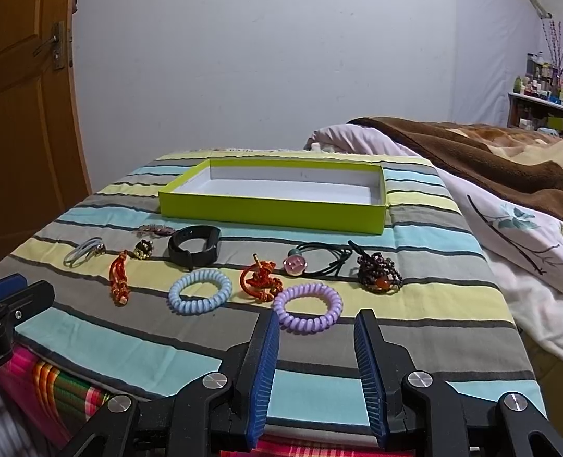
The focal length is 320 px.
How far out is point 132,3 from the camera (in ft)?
3.481

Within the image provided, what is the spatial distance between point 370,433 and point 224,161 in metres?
0.450

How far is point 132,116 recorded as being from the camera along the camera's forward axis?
130.4 centimetres

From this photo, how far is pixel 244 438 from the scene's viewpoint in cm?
6.3

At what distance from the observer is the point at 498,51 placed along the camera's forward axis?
164.3 cm

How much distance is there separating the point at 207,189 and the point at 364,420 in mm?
396

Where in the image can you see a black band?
[193, 244]

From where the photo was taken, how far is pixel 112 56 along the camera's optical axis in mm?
1151

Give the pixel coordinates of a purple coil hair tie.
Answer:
(308, 306)

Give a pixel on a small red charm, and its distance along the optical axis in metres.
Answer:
(260, 284), 0.251 metres

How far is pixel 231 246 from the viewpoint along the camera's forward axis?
12.97 inches

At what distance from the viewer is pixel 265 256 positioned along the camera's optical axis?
31.0cm

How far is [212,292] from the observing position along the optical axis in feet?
0.862

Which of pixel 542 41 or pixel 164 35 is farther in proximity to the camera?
pixel 542 41

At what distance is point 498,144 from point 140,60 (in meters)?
1.465

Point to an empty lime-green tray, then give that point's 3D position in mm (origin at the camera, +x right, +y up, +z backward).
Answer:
(274,208), at (-8, 22, -352)

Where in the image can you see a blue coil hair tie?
[199, 292]

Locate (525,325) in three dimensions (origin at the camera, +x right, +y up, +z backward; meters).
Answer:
(0.353, -0.141, -0.354)

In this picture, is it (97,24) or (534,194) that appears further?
(97,24)

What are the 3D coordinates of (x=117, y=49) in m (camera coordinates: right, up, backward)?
(-0.757, 0.800, -1.144)

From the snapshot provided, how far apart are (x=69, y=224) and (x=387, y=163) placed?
540 millimetres

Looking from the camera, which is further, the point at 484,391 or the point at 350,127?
the point at 350,127
